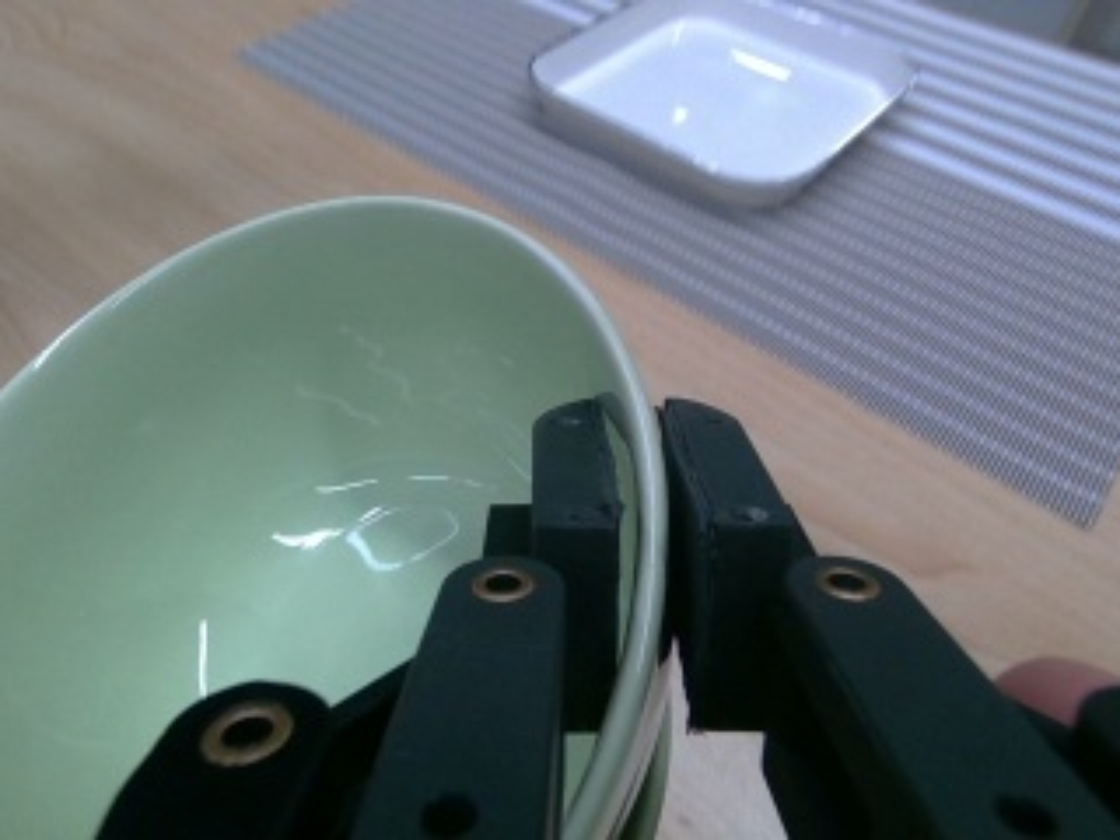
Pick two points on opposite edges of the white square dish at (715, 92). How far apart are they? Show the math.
Actual size ≈ 14.9 cm
Opposite edges: (562, 42), (850, 138)
Size in the image = sqrt((850 - 562)^2 + (138 - 42)^2) = 304 px
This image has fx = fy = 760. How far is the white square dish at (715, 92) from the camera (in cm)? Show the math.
Distance = focal length * actual size / size in the image = 760 * 14.9 / 304 = 37.2 cm
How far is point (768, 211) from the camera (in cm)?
32.4
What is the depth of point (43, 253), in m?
0.319
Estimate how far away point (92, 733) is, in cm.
15.4
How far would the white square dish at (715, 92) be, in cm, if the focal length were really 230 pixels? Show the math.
Distance = focal length * actual size / size in the image = 230 * 14.9 / 304 = 11.3 cm
